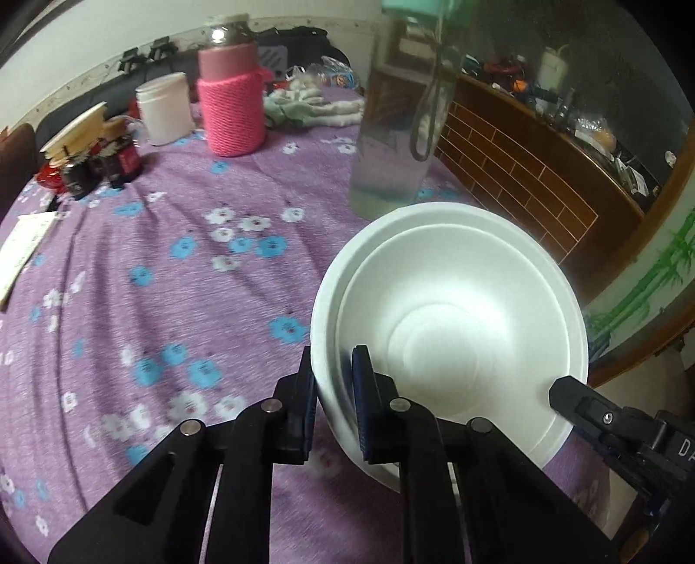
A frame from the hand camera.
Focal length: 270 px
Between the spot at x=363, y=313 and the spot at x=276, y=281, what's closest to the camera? The spot at x=363, y=313.
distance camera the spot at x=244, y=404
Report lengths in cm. 14.2 cm.
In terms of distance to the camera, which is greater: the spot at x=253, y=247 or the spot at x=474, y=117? The spot at x=474, y=117.
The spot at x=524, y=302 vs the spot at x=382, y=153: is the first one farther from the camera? No.
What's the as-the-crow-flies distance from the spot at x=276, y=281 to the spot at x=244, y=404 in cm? 9.0 cm.
